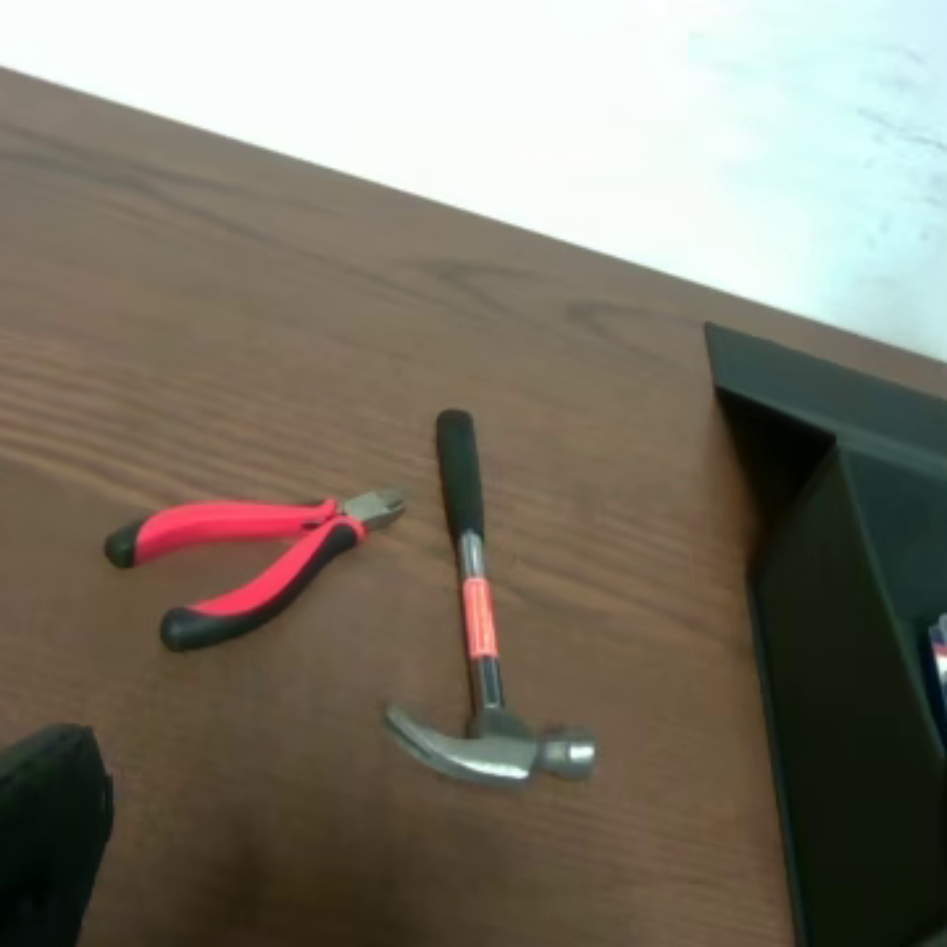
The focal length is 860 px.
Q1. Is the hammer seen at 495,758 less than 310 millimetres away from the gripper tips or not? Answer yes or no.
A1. yes

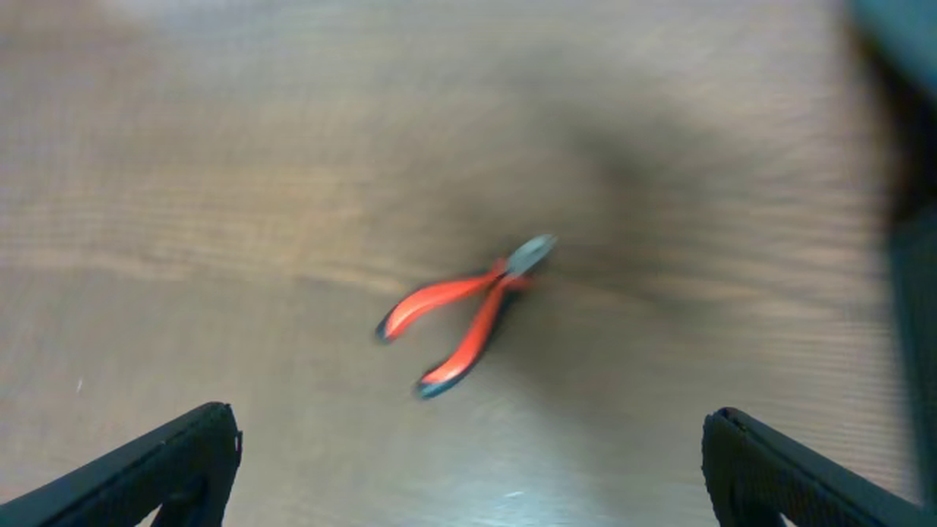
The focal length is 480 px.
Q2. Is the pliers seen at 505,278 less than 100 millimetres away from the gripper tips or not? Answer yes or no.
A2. no

